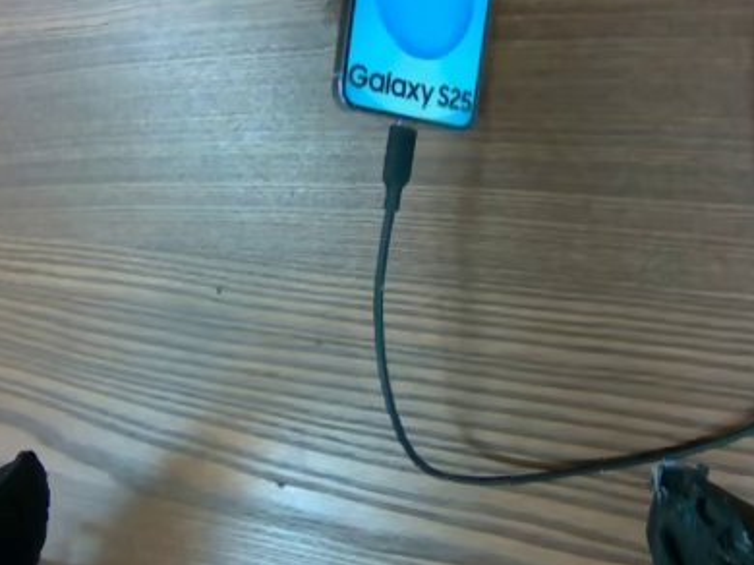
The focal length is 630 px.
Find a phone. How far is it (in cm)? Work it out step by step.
Pixel: (418, 4)
Opposite edges: (349, 5), (489, 25)
Apparent size = sqrt((489 - 349)^2 + (25 - 5)^2) = 141 px
Physical size ≈ 6.1 cm
Distance = focal length * physical size / apparent size = 630 * 6.1 / 141 = 27.3 cm
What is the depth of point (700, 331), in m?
0.259
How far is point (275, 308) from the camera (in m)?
0.330
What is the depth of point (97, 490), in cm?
38.8
